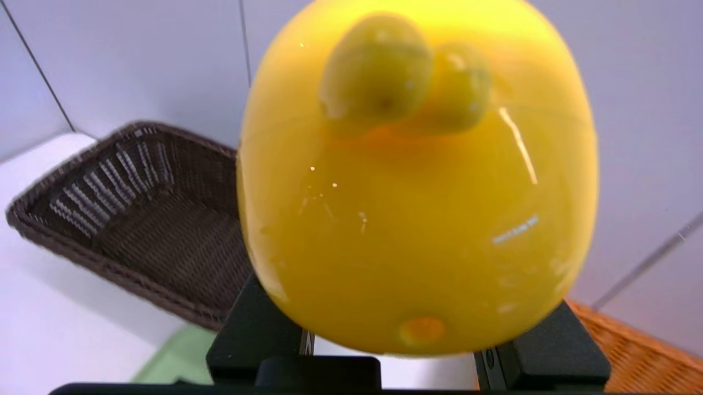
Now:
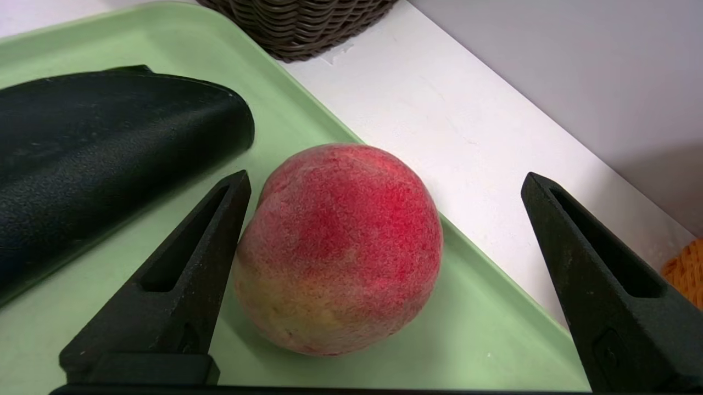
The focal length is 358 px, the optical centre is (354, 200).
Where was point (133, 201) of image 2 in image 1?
out of view
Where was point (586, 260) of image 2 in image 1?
on the gripper
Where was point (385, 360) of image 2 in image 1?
out of view
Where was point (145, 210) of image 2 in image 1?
out of view
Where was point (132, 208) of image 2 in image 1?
out of view
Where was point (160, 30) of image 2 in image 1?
[181, 348]
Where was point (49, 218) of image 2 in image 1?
out of view
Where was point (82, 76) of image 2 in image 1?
out of view
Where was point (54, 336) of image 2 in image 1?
out of view
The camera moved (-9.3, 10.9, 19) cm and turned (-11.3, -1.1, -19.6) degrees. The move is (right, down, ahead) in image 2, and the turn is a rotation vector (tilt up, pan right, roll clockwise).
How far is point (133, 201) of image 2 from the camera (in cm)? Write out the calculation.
Same point in image 1: out of view, so can't triangulate
Depth by eye ≈ 12.6 cm
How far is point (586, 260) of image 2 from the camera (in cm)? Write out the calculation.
Same point in image 1: it moves with the camera, so can't triangulate
Depth by eye ≈ 8.2 cm
